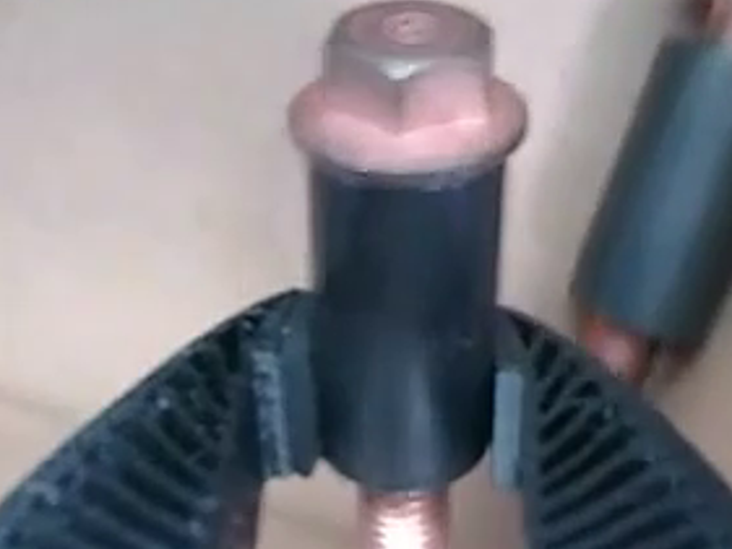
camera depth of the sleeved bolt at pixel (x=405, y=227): 10.7 cm
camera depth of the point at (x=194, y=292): 17.9 cm
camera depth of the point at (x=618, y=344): 16.2 cm
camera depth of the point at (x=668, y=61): 15.5 cm
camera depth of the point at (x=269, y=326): 12.5 cm
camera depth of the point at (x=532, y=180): 16.8 cm
